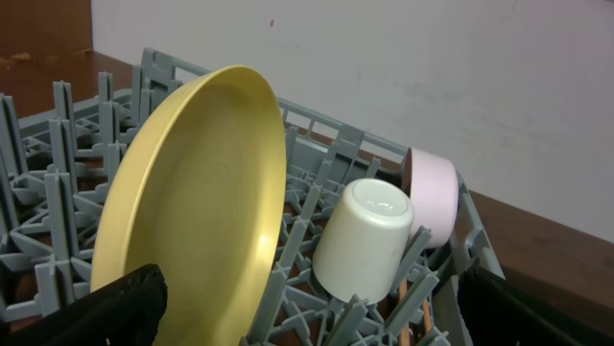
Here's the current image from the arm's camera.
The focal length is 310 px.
Prompt: Of the plate at pixel (x=192, y=211) and the rack at pixel (x=317, y=164), which do my fingertips lie closer to?
Response: The plate sits closer.

